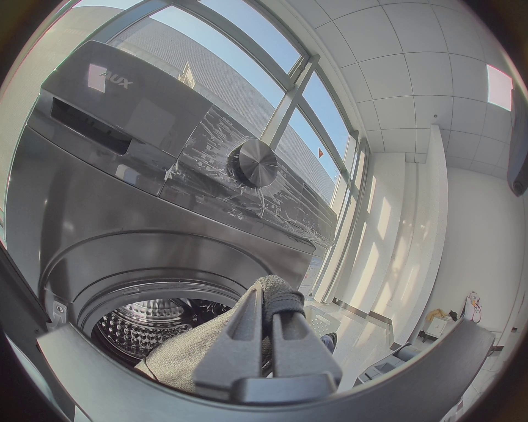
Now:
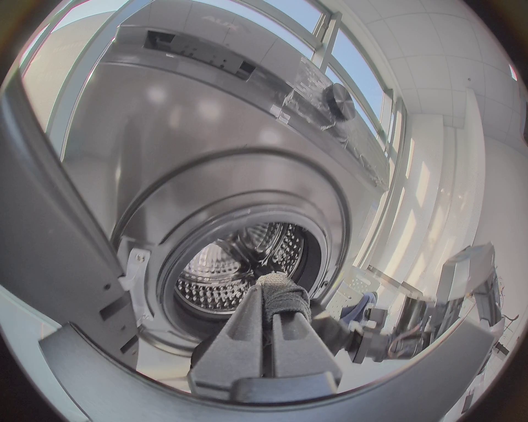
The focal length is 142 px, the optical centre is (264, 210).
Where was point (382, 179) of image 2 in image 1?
[322, 237]
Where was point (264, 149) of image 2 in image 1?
[145, 230]
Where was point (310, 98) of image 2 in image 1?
[205, 167]
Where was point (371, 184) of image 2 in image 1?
[306, 244]
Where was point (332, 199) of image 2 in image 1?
[249, 269]
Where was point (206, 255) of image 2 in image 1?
hidden
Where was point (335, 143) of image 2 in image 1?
[246, 213]
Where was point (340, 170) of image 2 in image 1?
[255, 241]
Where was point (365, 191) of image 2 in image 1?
[298, 253]
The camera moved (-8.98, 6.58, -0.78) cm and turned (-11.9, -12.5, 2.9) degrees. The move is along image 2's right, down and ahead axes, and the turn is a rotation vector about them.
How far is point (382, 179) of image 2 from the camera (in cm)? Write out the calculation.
In image 1: (322, 237)
Lens distortion: too large to triangulate
Depth by eye ~ 27.9 cm
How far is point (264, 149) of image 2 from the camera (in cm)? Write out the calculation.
In image 1: (145, 230)
Lens distortion: too large to triangulate
Depth by eye ~ 15.0 cm
